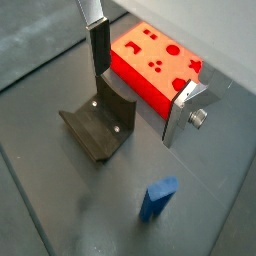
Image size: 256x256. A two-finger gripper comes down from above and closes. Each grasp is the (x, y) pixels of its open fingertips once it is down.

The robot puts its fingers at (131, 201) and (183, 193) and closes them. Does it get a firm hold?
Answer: Yes

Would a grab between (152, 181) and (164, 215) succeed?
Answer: Yes

